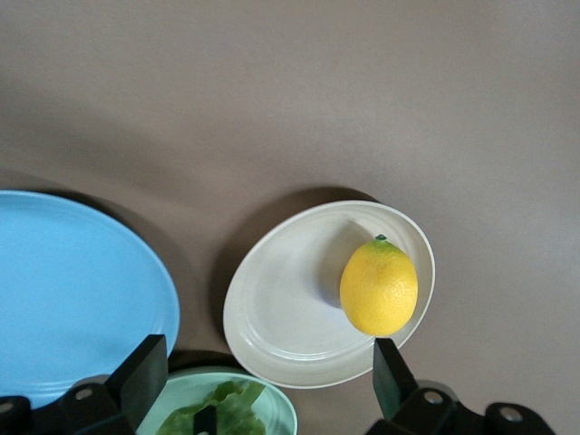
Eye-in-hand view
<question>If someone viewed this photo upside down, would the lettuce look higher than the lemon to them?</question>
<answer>yes</answer>
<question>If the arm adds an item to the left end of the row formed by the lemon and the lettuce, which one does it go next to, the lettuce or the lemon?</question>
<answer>the lettuce</answer>
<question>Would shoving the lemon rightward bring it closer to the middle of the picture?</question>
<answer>no</answer>
